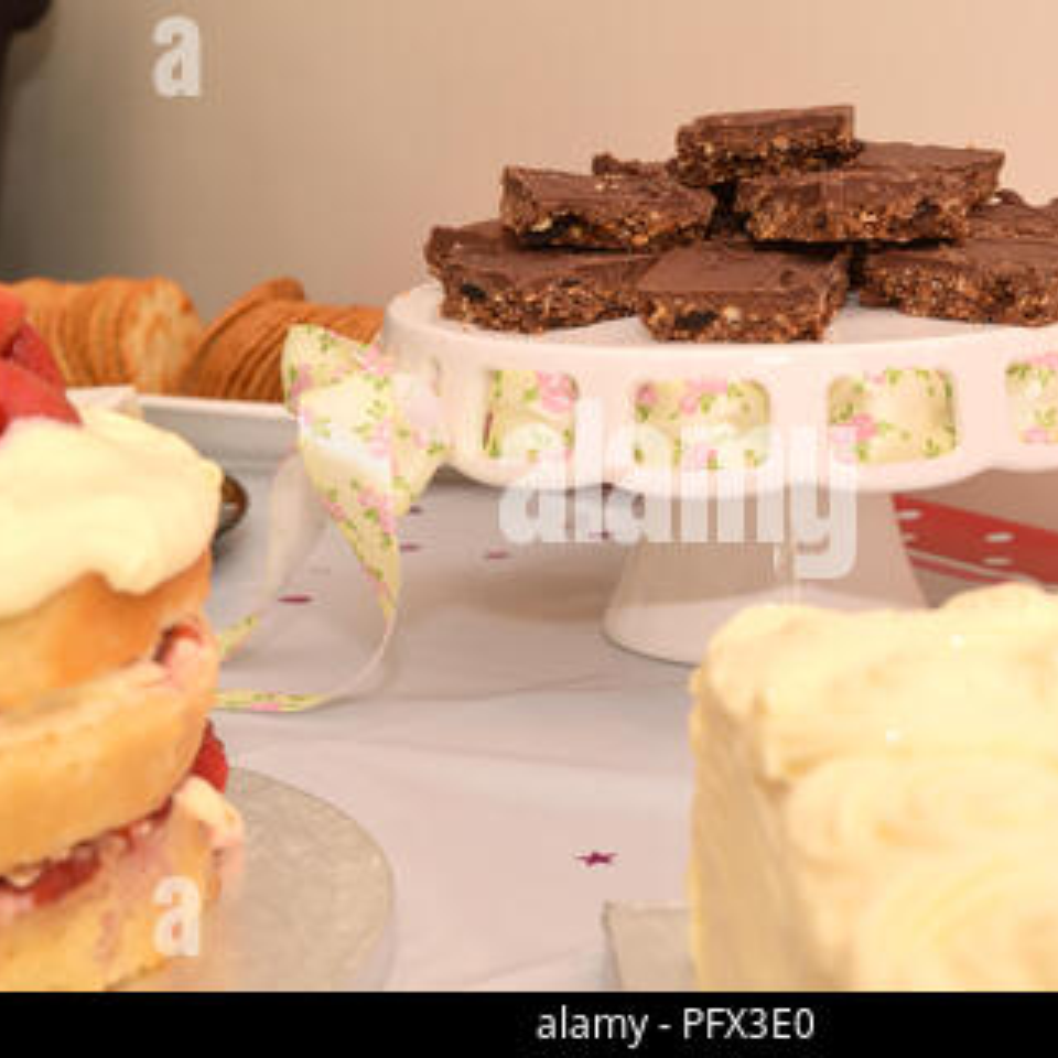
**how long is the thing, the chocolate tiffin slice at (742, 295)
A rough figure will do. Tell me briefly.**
Approximately 7 centimeters.

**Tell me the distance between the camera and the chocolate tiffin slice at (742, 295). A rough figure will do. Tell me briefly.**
It's 97 centimeters away.

